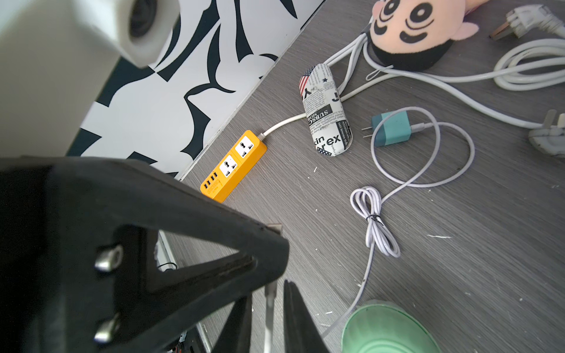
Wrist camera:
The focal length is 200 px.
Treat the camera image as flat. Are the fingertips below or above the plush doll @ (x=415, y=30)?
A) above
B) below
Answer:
B
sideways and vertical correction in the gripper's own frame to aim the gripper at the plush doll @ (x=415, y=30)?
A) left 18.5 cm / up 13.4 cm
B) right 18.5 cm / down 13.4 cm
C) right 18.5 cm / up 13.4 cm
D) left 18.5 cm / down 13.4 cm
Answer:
C
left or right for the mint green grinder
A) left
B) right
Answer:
B
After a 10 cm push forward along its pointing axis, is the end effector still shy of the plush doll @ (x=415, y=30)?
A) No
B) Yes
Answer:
B
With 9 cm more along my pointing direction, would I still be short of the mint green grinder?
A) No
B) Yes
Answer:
A
